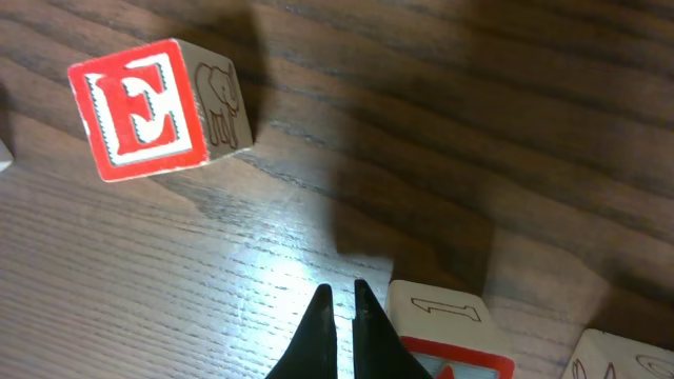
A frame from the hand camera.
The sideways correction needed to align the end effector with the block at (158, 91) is 4 centimetres to the left.
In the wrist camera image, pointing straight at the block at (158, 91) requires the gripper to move up.
